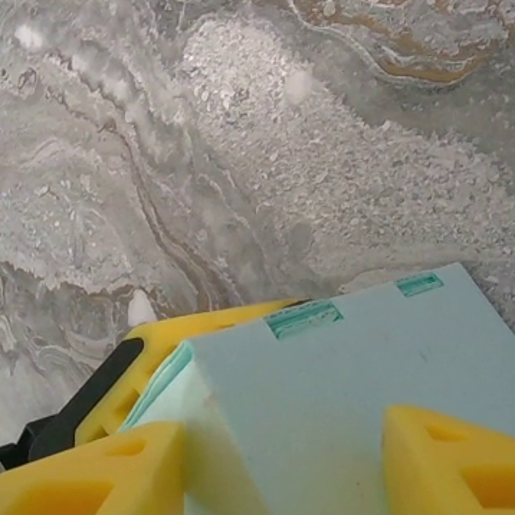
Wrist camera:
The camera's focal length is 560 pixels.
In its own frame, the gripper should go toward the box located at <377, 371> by 1.7 cm to the right and 0.3 cm up.
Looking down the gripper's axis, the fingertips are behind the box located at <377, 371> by 1.3 cm.
